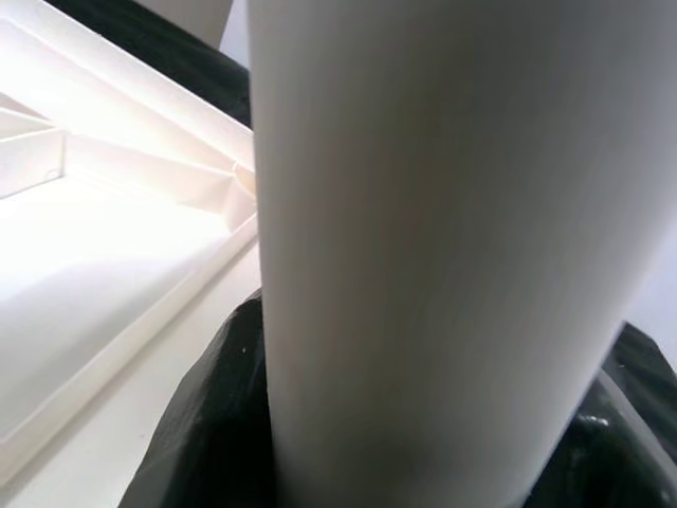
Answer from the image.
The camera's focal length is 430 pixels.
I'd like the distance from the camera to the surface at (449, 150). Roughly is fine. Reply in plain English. The surface at (449, 150) sits about 5 cm away.
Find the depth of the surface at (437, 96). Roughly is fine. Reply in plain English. Around 4 cm.
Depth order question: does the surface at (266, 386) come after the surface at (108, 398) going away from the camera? No.
